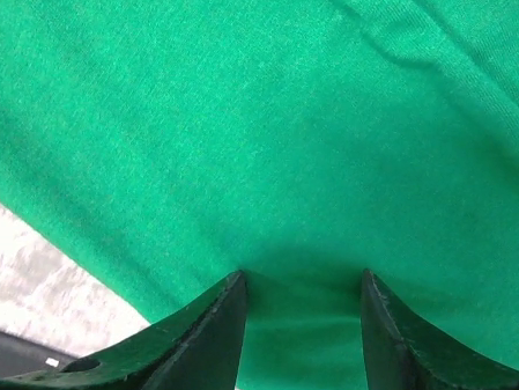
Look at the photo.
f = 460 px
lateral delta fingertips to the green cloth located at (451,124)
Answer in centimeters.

Right: 4.4 cm

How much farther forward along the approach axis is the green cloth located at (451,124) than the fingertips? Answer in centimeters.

2.8 cm

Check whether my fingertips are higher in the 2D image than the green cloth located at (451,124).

No

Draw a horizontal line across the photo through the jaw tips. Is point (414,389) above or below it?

Below

